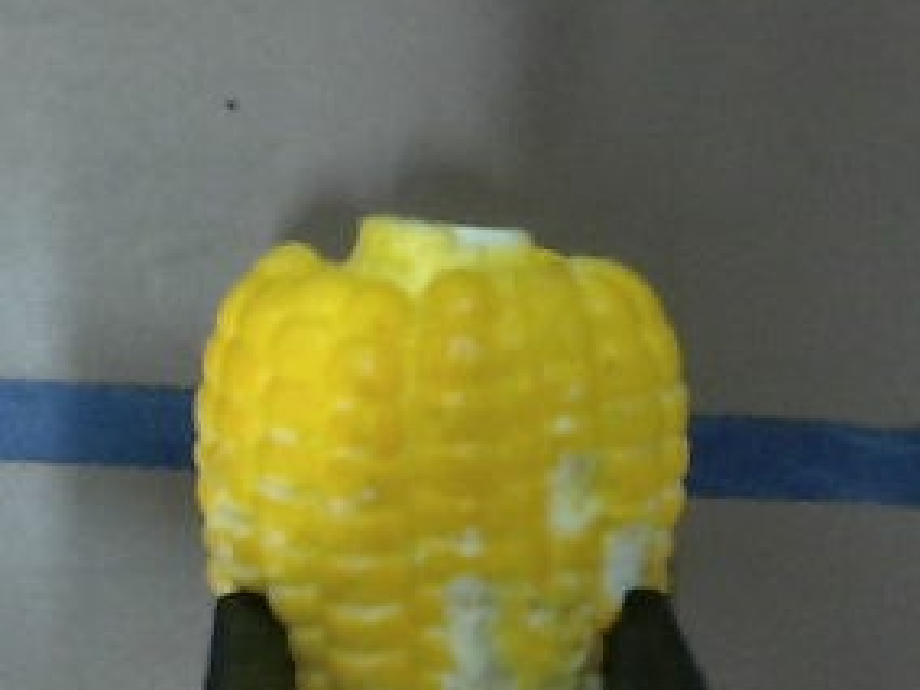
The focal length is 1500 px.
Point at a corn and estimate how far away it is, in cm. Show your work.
Location: (435, 416)
Edge pixels: (208, 568), (665, 568)
Span in pixels = 665 - 208 = 457 px
True span ~ 4.4 cm
Distance from the camera = focal length * true span / span in pixels = 1500 * 4.4 / 457 = 14.4 cm
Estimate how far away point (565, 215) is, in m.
0.181
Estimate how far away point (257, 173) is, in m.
0.181
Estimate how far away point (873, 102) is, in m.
0.180
